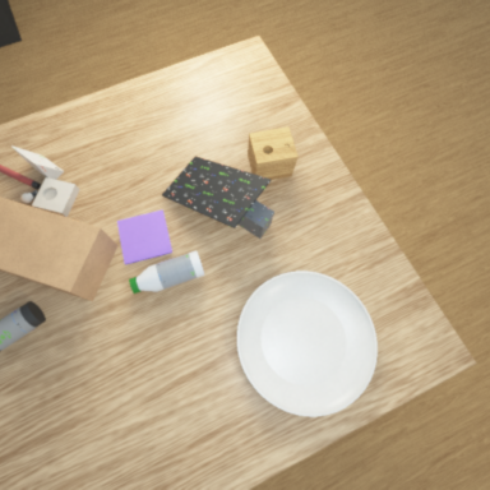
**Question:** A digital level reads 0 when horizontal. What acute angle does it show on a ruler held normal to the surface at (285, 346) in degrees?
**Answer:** 90

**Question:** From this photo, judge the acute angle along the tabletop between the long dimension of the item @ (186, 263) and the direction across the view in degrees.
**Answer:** 21

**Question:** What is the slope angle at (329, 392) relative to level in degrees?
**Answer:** 22

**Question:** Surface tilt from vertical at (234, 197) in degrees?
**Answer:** 66

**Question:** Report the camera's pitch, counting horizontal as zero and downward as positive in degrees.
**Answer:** 71

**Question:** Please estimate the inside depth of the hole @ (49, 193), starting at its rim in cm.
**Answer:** 1

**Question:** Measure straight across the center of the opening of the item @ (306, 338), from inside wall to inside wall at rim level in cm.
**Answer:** 24

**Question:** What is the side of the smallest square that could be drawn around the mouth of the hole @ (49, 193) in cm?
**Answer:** 3

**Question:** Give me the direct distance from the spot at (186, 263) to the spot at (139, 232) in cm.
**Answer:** 14

